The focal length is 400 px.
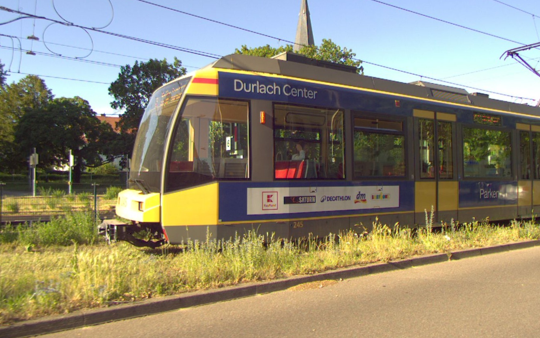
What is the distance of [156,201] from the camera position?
5696mm

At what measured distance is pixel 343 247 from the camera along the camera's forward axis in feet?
23.2

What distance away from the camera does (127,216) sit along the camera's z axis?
556 centimetres

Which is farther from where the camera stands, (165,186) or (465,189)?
(465,189)

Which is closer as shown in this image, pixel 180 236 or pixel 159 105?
pixel 180 236

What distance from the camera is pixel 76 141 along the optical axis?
40.8 m

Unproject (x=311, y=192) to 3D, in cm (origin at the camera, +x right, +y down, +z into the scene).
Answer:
(71, 41, 711)

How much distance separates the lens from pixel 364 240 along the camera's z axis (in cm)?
752

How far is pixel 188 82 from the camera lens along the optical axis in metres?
5.95

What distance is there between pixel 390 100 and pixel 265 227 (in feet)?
12.4

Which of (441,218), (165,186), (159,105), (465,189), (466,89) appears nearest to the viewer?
(165,186)

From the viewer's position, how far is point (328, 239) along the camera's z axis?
6832mm

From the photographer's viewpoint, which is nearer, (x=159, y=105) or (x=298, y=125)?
(x=159, y=105)

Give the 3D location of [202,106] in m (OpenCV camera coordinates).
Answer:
(-1.43, -1.26, 8.32)

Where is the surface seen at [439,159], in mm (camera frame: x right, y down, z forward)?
(3776, -206, 9354)

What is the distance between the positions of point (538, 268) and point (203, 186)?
17.8ft

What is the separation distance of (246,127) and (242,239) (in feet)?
5.45

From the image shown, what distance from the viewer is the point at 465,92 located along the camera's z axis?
36.2 ft

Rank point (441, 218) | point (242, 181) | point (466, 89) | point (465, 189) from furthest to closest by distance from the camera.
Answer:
point (466, 89)
point (465, 189)
point (441, 218)
point (242, 181)

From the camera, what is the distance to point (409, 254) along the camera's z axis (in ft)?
22.3

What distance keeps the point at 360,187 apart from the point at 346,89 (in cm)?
181

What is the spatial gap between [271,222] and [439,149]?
4810 mm

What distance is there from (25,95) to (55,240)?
5388cm
